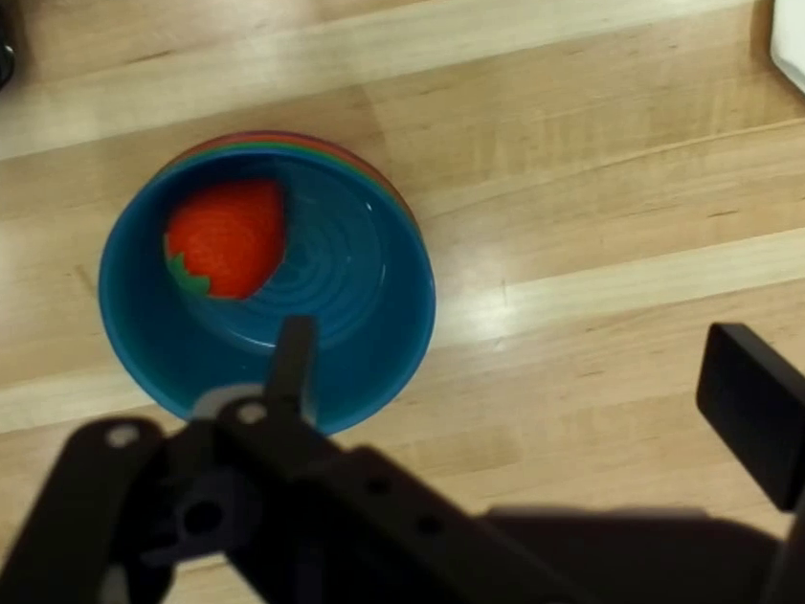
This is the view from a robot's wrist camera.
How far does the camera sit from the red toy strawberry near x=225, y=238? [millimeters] 257
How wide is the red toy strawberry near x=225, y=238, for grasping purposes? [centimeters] 5
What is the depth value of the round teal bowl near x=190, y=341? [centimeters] 30
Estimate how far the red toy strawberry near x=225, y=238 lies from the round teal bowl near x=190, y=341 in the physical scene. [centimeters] 7
